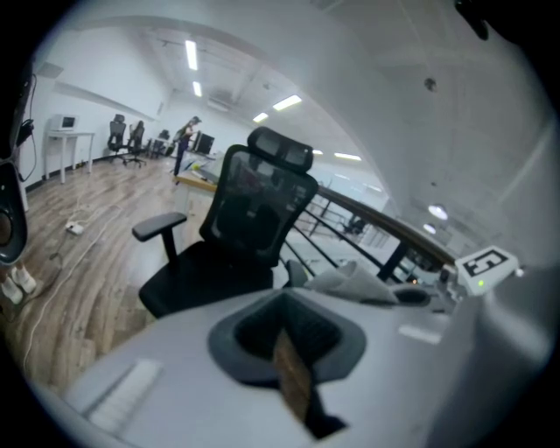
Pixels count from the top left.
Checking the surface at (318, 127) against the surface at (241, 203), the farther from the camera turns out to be the surface at (318, 127).
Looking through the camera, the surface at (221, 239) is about 2 ft away.
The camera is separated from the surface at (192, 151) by 8 ft.
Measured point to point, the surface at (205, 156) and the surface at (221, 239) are 10 ft apart.
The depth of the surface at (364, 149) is 7 ft.
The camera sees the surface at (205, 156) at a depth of 8 ft.
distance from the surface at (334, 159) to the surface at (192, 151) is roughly 16 ft
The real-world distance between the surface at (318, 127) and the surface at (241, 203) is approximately 15 ft.
